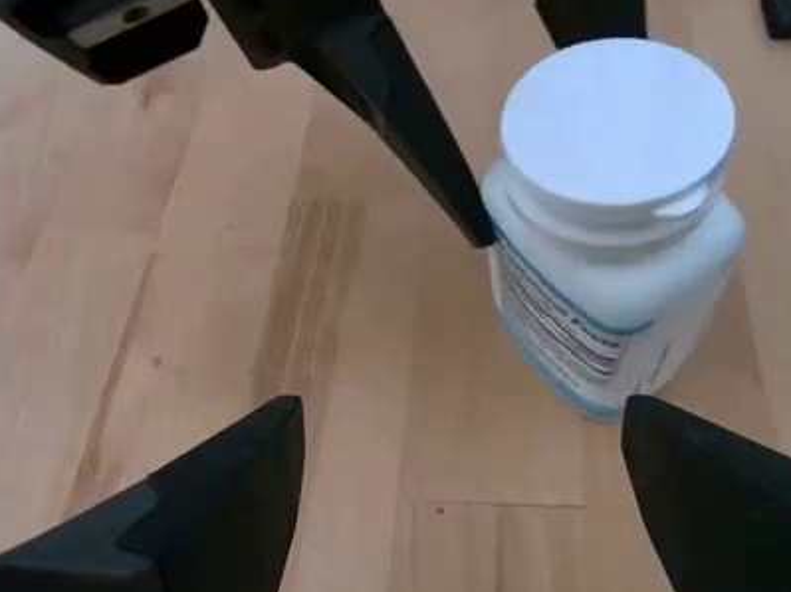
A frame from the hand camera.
If this photo were flipped upside down, would the bottle near (619, 222) appear above the white cap near (619, 113)?
Answer:
Yes
Printing this photo line by line beginning at the top, would the bottle near (619, 222) start printing earlier than the white cap near (619, 113)?
Answer:
No
To tow the white cap near (619, 113) closer to the centre of the photo, which side of it should the rope be tied to, right or left?
Answer:
Left
